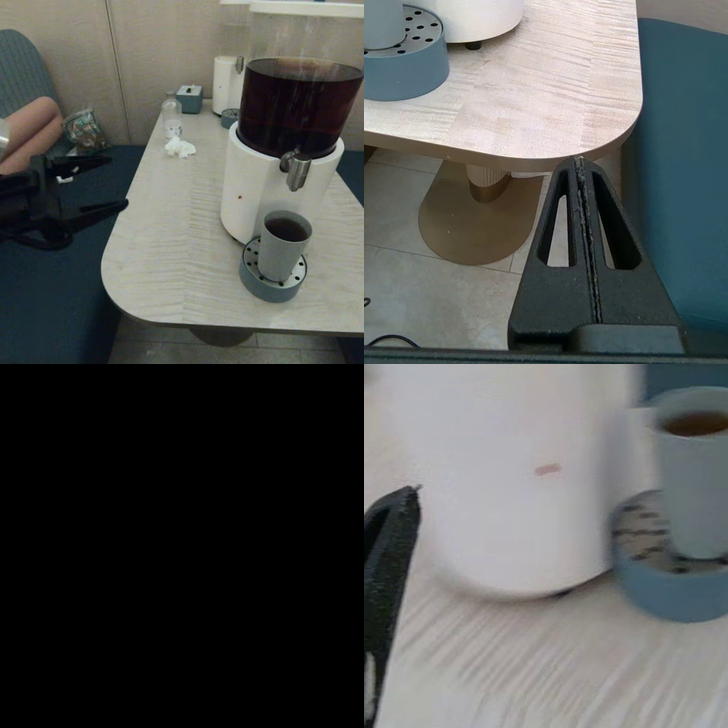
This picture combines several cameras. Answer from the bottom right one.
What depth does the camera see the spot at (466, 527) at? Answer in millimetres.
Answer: 461 millimetres
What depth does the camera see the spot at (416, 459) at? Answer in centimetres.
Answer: 42.8 centimetres
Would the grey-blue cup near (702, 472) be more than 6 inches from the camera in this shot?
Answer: yep
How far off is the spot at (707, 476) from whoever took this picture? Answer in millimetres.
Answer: 372 millimetres
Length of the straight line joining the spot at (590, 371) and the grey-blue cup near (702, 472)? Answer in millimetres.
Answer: 105 millimetres
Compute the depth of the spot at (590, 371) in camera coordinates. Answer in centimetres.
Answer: 35.8 centimetres
